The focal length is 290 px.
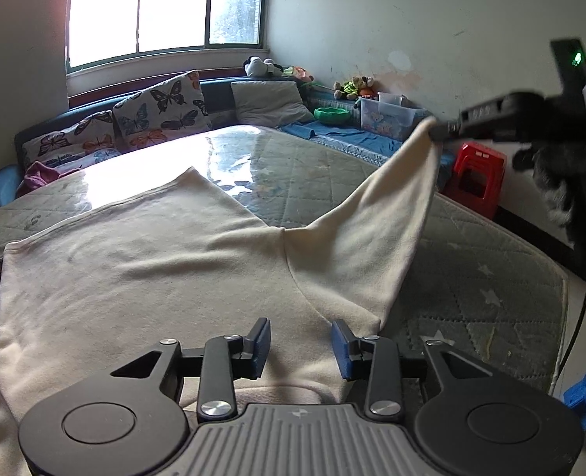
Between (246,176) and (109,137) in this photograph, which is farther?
(109,137)

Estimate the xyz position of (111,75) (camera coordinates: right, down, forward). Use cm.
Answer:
(-151.0, -137.5, 178.1)

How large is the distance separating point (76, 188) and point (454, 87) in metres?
2.08

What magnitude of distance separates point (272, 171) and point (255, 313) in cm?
25.9

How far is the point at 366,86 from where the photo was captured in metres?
1.99

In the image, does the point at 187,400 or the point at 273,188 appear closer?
the point at 187,400

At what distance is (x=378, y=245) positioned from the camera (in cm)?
23.2

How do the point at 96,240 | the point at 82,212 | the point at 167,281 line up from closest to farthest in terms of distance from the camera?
the point at 167,281 < the point at 96,240 < the point at 82,212

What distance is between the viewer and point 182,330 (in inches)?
6.67

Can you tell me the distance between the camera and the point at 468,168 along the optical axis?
1471mm

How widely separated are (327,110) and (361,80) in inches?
14.50

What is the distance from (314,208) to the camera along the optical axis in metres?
0.32

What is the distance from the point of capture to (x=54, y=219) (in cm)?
28.7

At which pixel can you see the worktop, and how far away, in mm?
(475, 277), 229 mm

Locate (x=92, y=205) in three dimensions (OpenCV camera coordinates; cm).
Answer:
(-26.5, -4.7, 31.5)

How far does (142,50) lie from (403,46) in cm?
218.8

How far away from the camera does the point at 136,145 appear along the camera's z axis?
148.5cm

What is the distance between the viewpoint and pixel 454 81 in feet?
5.02
